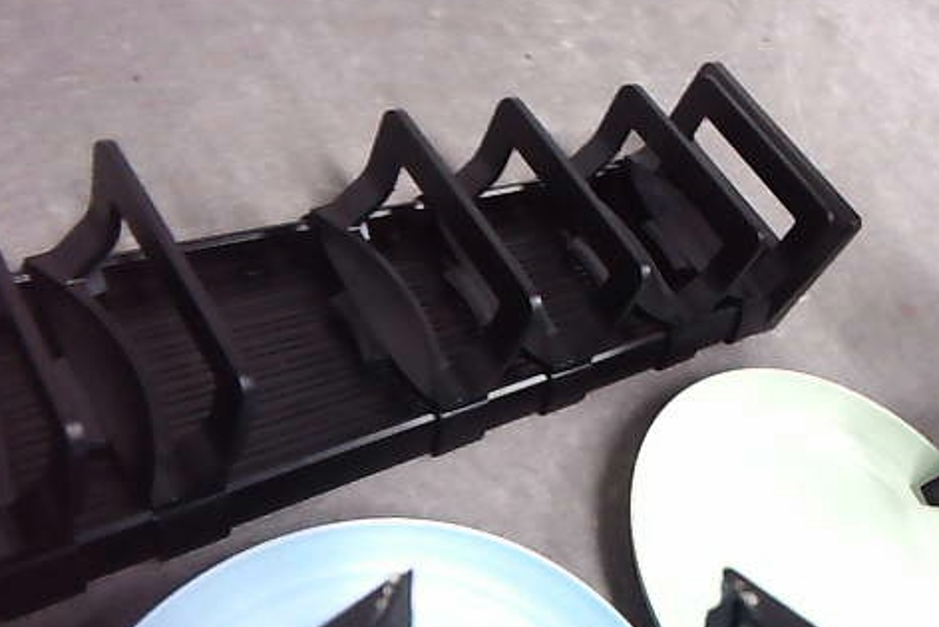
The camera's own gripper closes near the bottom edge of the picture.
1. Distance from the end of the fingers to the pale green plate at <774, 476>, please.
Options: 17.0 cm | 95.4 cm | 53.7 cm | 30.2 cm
30.2 cm
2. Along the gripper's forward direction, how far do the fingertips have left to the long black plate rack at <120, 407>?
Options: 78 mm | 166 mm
166 mm
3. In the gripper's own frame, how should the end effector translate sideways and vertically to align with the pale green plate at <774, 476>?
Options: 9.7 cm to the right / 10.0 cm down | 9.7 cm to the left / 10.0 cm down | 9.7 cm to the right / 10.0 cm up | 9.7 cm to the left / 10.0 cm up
9.7 cm to the right / 10.0 cm down
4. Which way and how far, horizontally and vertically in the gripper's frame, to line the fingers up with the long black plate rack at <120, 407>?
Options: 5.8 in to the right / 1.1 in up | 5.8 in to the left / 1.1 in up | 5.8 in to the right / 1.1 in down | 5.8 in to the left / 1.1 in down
5.8 in to the left / 1.1 in down
